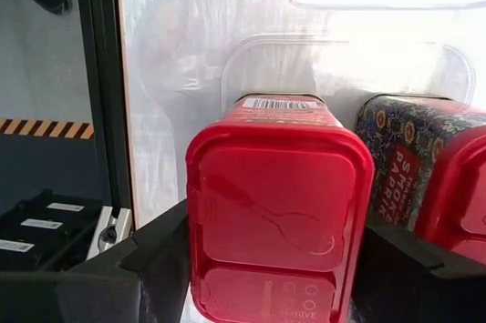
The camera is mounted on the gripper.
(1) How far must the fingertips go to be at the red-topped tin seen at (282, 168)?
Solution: 4.2 cm.
